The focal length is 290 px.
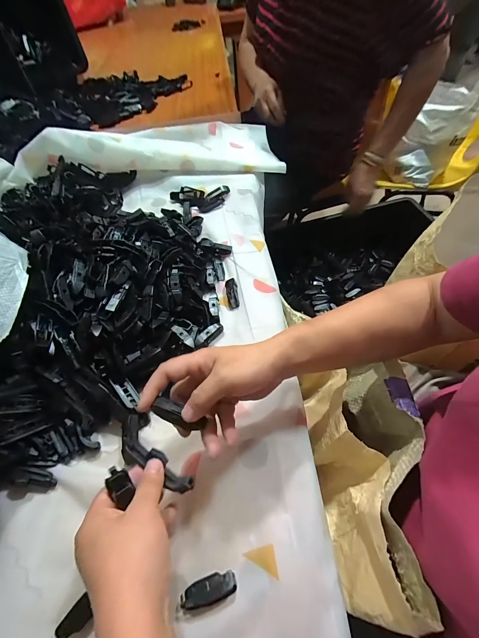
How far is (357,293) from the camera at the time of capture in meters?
0.88

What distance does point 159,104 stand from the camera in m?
0.88

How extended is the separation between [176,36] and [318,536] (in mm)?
1849

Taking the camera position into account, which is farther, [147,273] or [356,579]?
[147,273]

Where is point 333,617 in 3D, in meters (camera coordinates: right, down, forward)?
(0.083, 0.262, 0.252)

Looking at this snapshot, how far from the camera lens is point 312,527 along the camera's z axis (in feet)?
0.95

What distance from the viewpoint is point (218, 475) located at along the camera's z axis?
0.31 m

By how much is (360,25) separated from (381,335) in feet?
2.16

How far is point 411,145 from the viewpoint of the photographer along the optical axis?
953mm

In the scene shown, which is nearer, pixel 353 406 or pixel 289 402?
pixel 289 402

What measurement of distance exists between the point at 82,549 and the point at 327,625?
0.716ft

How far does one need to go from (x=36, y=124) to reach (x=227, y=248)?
677 mm

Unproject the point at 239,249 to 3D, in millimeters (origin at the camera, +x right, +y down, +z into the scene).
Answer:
(0, -121, 502)

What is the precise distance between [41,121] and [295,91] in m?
0.68

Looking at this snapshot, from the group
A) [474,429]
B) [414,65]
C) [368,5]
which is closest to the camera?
[474,429]

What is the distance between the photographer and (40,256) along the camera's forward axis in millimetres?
369

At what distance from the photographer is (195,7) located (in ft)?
5.39

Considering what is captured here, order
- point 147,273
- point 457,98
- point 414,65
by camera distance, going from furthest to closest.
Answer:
point 457,98 → point 414,65 → point 147,273

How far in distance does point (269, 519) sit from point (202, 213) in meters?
0.51

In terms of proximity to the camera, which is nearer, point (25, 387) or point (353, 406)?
point (25, 387)

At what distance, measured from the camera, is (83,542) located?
20.8cm

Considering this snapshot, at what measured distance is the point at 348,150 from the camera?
837 millimetres

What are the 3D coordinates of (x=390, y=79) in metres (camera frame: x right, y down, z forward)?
(0.371, -0.589, 0.708)
